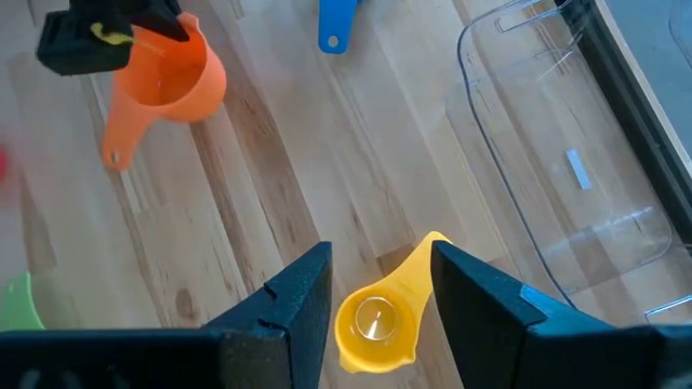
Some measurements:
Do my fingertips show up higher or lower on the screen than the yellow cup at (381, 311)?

higher

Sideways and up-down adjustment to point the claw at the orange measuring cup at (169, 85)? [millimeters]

192mm to the left; 37mm up

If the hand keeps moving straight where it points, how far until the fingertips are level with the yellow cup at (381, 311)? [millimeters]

178mm

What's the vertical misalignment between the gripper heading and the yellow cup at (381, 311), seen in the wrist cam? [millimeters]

166mm down

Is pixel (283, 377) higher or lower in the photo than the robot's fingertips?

lower

